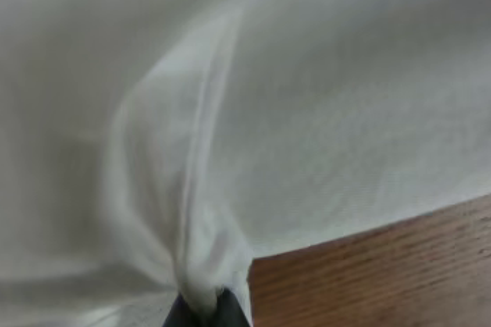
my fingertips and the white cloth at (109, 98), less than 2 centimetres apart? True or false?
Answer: false
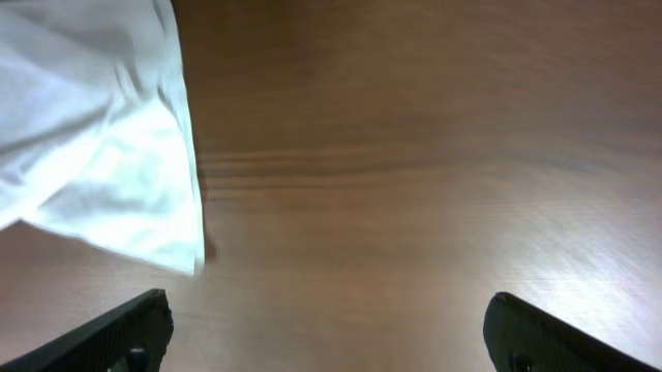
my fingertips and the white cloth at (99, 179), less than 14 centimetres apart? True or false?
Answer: false
